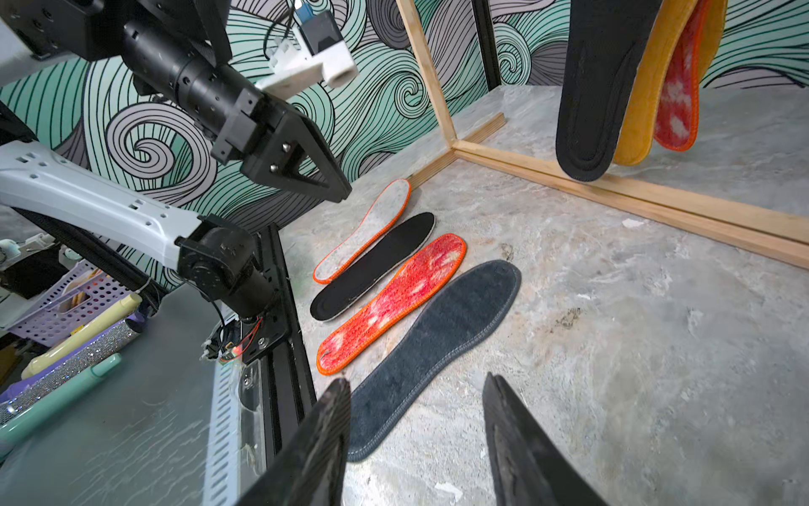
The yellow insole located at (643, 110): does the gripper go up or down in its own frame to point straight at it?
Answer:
Up
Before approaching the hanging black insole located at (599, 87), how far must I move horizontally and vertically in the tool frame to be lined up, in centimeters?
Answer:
Right 17 cm and up 10 cm
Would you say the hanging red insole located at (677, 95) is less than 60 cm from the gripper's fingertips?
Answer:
Yes
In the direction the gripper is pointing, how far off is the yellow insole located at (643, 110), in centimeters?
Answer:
26 cm
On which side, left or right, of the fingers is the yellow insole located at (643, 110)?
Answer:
Right
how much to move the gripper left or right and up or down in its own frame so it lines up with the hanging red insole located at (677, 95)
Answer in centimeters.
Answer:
Right 28 cm and up 9 cm
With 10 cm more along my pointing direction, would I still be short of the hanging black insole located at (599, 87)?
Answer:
Yes
